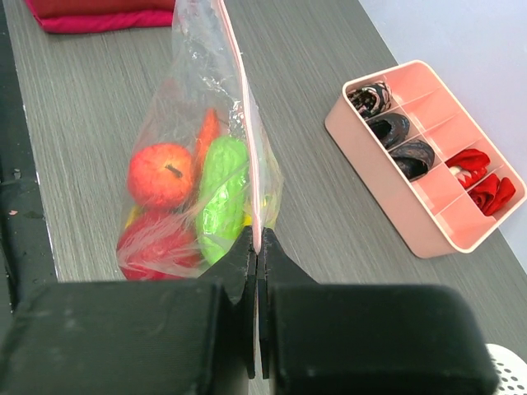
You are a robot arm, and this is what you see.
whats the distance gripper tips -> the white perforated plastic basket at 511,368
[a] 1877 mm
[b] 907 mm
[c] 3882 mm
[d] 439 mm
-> d
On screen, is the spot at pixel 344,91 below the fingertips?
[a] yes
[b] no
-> b
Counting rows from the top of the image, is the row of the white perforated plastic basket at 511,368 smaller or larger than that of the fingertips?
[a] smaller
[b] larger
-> b
